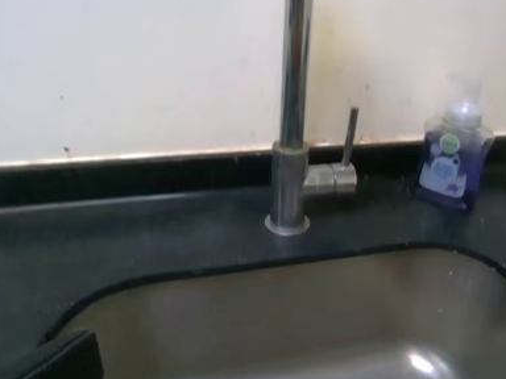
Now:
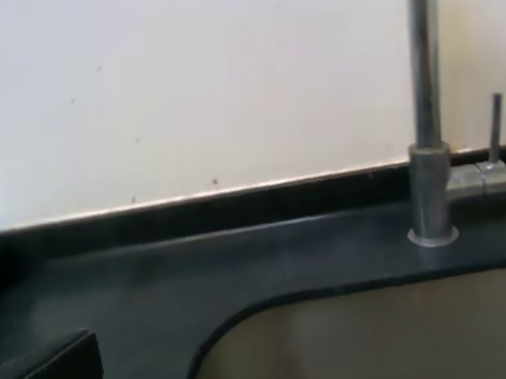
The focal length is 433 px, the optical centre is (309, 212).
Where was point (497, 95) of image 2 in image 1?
[354, 109]
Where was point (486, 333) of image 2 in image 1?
[325, 311]
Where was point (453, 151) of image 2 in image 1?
[313, 146]
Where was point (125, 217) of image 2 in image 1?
out of view
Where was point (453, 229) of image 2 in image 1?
[306, 219]
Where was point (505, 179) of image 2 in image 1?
[353, 181]
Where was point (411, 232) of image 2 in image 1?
[268, 219]
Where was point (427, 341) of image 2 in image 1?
[274, 318]
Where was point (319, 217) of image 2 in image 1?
[181, 196]
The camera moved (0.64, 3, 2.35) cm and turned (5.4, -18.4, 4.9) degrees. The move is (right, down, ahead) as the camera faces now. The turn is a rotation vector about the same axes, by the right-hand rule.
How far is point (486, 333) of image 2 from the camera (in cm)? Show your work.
Same point in image 1: (325, 311)
Lens distortion: small
With the camera's turn undone = (325, 311) rotated by (-5.4, 18.4, -4.9) degrees = (485, 356)
Shift in y = 356 - 333 = 23 px
Pixels from centre = 356 - 212 = 144 px
Depth = (focal length * move down - pixels from centre * move ahead) / shift = (433 * 3 - 144 * 2.35) / 23 = (1299 - 338.4) / 23 = 960.6 / 23 = 41.8 cm
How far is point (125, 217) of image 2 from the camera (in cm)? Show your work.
Same point in image 1: out of view, so can't triangulate
Estimated depth ~ 50.2 cm
